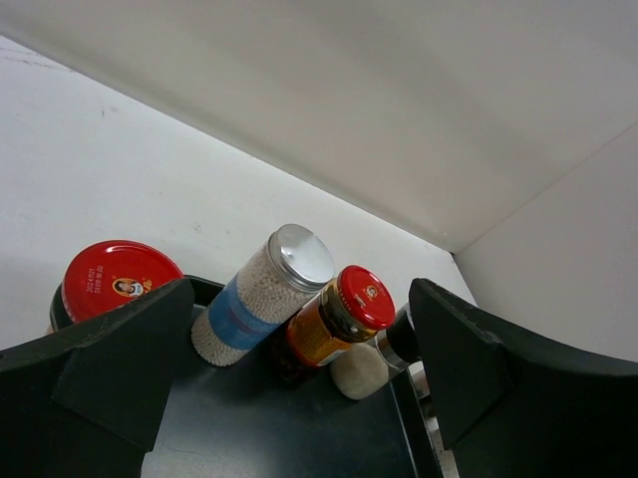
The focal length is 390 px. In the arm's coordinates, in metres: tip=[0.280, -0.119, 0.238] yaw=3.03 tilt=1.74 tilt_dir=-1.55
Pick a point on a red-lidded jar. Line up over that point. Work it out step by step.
Red-lidded jar: pixel (112, 273)
Spot straight below the gripper: (101, 476)
Offset right in the picture ≈ -0.059 m, ignoring height (the point only appears right of the landing spot because of the viewpoint)
Offset up in the picture ≈ 0.046 m
Picture right, in the arm's axes = (cos(yaw), sin(yaw)) = (cos(3.03), sin(3.03)) = (-0.994, 0.111)
Picture up, in the arm's axes = (-sin(yaw), cos(yaw)) = (-0.111, -0.994)
Move = offset right × picture right + offset up × picture up = -0.059 × (-0.994, 0.111) + 0.046 × (-0.111, -0.994) = (0.054, -0.052) m
Goal = tip + move = (0.280, -0.119) + (0.054, -0.052) = (0.334, -0.171) m
Length of the move = √(0.054² + (-0.052)²) = 0.075 m
Lined up to begin with (within 0.02 m)? 0.075 ≥ 0.02, so no
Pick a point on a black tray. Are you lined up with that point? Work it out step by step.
Black tray: pixel (235, 422)
Spot straight below the gripper: (101, 476)
Offset right in the picture ≈ 0.092 m
Offset up in the picture ≈ 0.065 m
Picture right, in the arm's axes = (cos(yaw), sin(yaw)) = (cos(3.03), sin(3.03)) = (-0.994, 0.111)
Picture up, in the arm's axes = (-sin(yaw), cos(yaw)) = (-0.111, -0.994)
Move = offset right × picture right + offset up × picture up = 0.092 × (-0.994, 0.111) + 0.065 × (-0.111, -0.994) = (-0.099, -0.054) m
Goal = tip + move = (0.280, -0.119) + (-0.099, -0.054) = (0.181, -0.173) m
Length of the move = √((-0.099)² + (-0.054)²) = 0.113 m
Lined up (within 0.02 m)? 0.113 ≥ 0.02, so no
